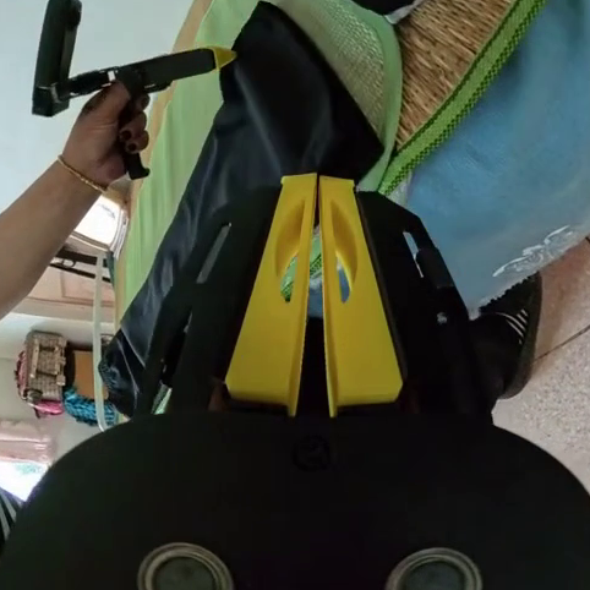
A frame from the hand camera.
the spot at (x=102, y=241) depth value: 59 inches
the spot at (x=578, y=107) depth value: 5 inches
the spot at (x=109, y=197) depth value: 50 inches
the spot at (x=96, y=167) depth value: 11 inches
